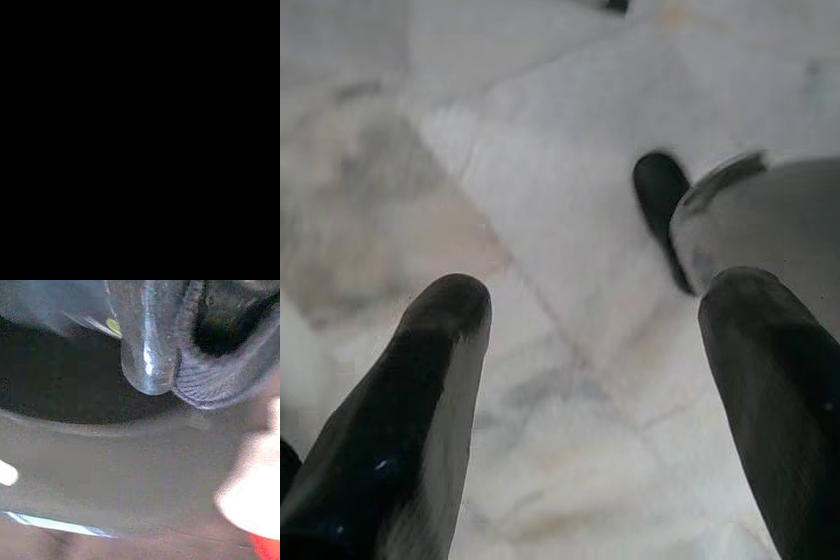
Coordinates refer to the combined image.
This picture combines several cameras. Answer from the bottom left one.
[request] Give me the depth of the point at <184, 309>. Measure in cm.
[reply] 5.7
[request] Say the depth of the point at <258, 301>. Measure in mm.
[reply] 58
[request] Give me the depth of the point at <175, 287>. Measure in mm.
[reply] 55
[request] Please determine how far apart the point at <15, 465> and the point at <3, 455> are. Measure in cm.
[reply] 1.4
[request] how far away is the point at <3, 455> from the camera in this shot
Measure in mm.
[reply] 311
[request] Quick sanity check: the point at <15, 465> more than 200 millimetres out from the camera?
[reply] Yep.
